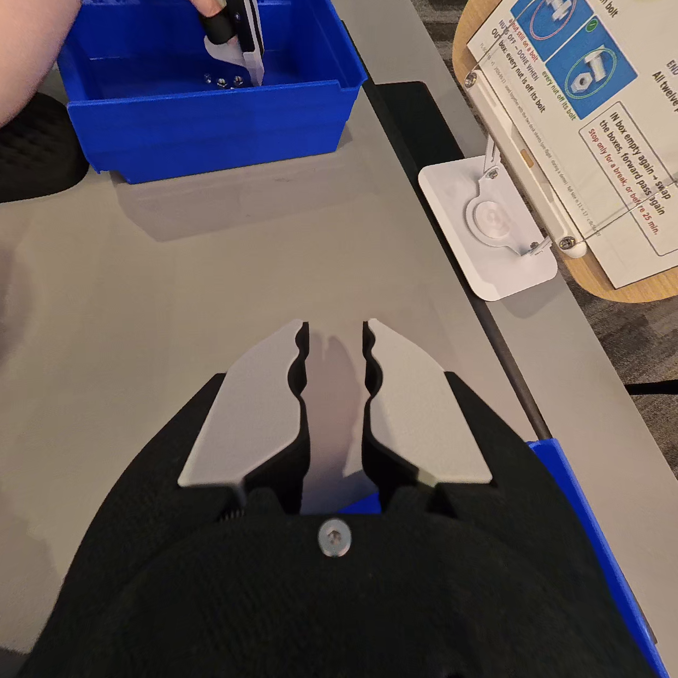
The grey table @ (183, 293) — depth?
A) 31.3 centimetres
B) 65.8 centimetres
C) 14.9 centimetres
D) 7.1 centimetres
A
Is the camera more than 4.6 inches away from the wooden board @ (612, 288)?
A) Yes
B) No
A
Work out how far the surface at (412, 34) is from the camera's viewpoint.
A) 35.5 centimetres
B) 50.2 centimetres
B
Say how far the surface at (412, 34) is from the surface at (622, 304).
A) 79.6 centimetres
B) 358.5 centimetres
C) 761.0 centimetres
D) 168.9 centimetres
D
